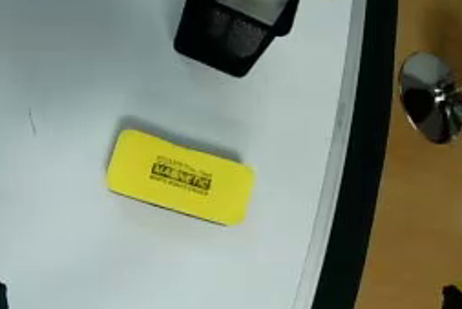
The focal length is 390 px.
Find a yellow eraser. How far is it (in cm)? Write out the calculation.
Location: (156, 170)
Edges: (111, 157), (247, 200)
Apparent span = sqrt((247 - 111)^2 + (200 - 157)^2) = 143 px
True span ≈ 10.9 cm
Depth = focal length * true span / apparent span = 390 * 10.9 / 143 = 29.7 cm
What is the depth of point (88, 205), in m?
0.29
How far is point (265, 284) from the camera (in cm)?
30.8
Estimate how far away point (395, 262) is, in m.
1.20
